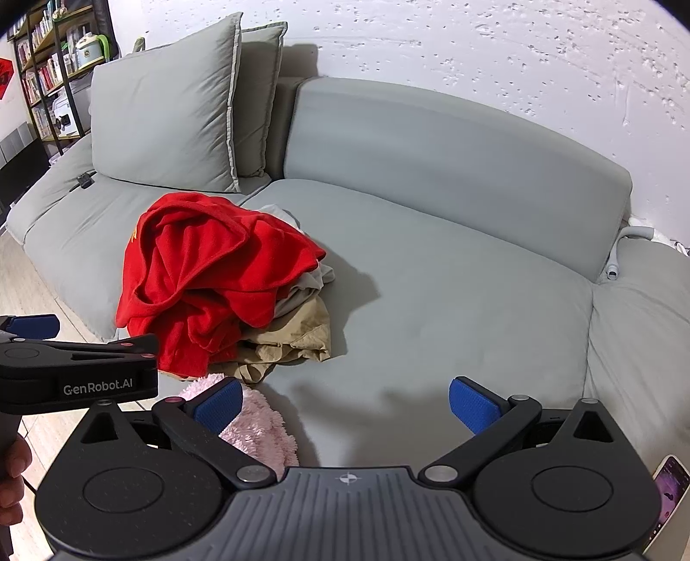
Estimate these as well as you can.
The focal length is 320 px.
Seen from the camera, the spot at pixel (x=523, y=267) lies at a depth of 592 millimetres.
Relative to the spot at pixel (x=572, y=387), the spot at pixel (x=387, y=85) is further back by 278 millimetres.
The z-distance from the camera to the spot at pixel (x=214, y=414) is 95 millimetres.
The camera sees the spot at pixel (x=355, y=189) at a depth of 792 millimetres.
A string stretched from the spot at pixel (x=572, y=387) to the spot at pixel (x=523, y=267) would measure 272 millimetres.
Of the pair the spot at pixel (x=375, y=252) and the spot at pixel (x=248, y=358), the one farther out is the spot at pixel (x=375, y=252).
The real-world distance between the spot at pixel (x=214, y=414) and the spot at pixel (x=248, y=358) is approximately 322 millimetres.
